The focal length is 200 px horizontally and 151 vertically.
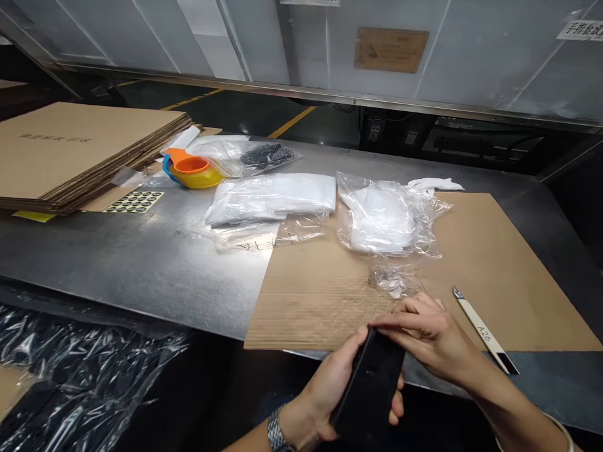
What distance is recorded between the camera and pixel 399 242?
0.369 m

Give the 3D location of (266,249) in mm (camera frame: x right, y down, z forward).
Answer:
(-65, 63, 426)

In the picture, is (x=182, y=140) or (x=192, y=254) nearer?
(x=192, y=254)

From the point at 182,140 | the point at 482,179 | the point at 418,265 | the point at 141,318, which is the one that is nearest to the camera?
the point at 418,265

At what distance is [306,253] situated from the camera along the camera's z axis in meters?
0.397

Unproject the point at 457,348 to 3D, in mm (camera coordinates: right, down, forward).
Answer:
(142, 150, 158)

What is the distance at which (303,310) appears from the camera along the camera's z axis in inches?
13.07

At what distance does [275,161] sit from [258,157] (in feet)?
0.144

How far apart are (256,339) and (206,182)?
1.558 feet

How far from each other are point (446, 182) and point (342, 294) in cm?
47.6

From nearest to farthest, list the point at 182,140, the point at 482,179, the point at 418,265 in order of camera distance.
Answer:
the point at 418,265 < the point at 482,179 < the point at 182,140

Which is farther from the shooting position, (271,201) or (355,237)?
(271,201)

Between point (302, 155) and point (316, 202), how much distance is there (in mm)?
291

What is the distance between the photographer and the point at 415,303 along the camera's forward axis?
0.212 m

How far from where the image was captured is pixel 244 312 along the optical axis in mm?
349

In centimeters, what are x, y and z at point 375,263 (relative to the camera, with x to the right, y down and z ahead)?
(13.1, 8.8, 33.1)

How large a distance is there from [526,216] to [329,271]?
521 mm

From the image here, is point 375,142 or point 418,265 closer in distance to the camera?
point 418,265

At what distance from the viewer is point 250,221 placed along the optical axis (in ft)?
1.521

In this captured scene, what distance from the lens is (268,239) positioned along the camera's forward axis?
0.432m

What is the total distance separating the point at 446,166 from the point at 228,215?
650mm

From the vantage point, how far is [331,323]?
313mm

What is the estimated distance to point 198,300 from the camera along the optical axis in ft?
1.243
